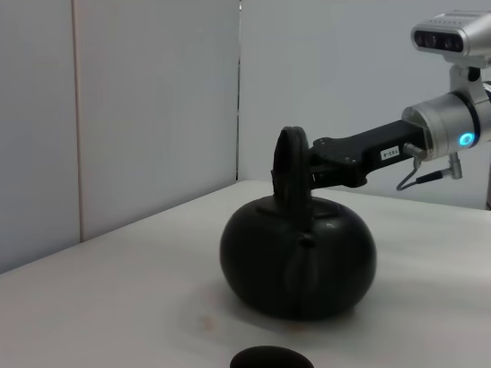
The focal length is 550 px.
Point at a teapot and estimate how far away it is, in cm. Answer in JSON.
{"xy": [298, 251], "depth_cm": 41.2}
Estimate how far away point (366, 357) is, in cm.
39.4
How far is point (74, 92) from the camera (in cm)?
61.1
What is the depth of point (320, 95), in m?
0.885
